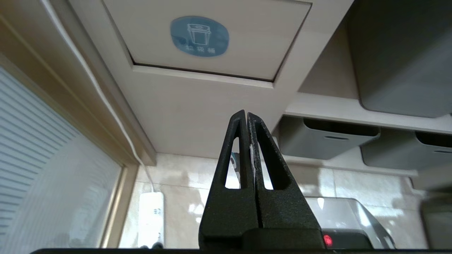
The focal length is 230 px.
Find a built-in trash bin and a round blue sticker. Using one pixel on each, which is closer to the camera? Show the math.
Built-in trash bin: at (313, 138), depth: about 75.5 cm
Round blue sticker: at (200, 35), depth: about 38.5 cm
Compare the depths: 38.5 < 75.5
Closer: round blue sticker
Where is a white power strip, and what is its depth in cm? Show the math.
Position in the image: (151, 208)
Opposite edges: (138, 220), (164, 220)
Apparent size = 164 - 138 = 26 px
Physical size: about 9.0 cm
Distance = focal length * physical size / apparent size = 230 * 9.0 / 26 = 79.6 cm
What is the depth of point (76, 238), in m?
0.582
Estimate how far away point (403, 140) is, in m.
0.752
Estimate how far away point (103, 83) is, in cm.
47.1
